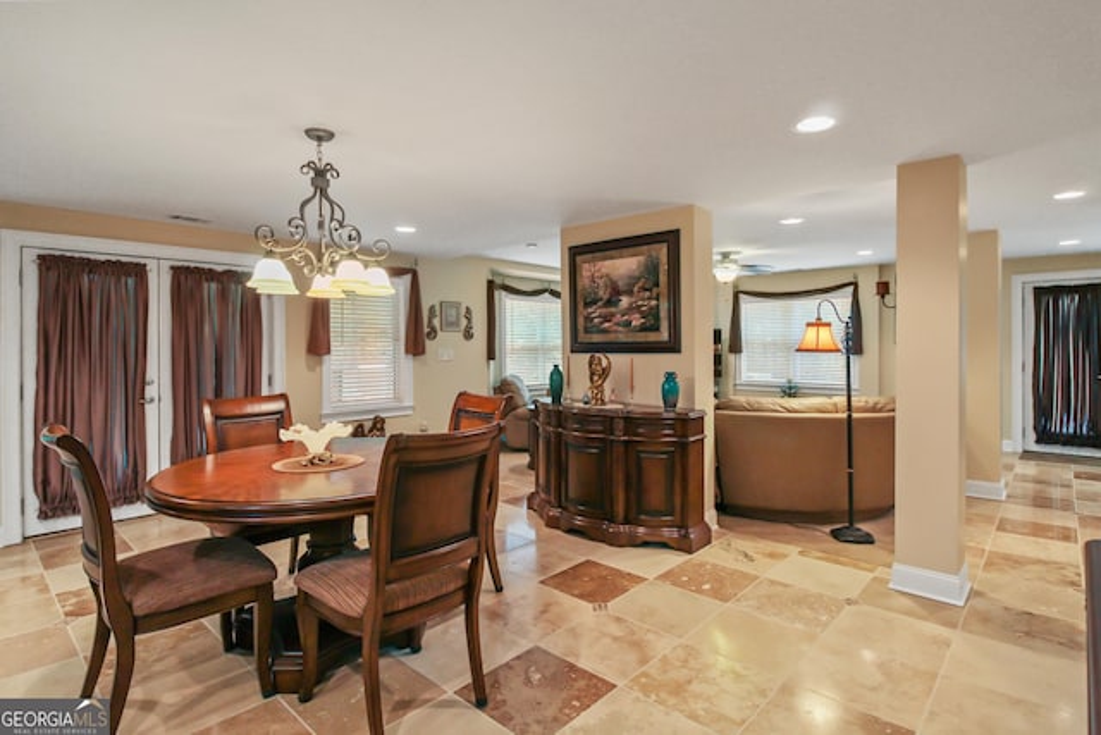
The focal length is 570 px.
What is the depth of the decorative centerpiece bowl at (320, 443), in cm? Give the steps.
Opposite edges: (279, 434), (352, 429)
Real size ≈ 33.7 cm
Size in the image = sqrt((352 - 279)^2 + (434 - 429)^2) = 73 px
Distance = focal length * real size / size in the image = 570 * 33.7 / 73 = 263.1 cm
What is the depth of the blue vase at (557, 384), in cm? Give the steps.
Opposite edges: (556, 363), (556, 405)
Real size ≈ 31.2 cm
Size in the image = 405 - 363 = 42 px
Distance = focal length * real size / size in the image = 570 * 31.2 / 42 = 423.4 cm
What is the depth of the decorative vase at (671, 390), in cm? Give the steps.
Opposite edges: (671, 370), (671, 410)
Real size ≈ 26.6 cm
Size in the image = 410 - 370 = 40 px
Distance = focal length * real size / size in the image = 570 * 26.6 / 40 = 379.1 cm
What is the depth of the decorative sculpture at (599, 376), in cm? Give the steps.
Opposite edges: (599, 353), (599, 405)
Real size ≈ 39.3 cm
Size in the image = 405 - 353 = 52 px
Distance = focal length * real size / size in the image = 570 * 39.3 / 52 = 430.8 cm
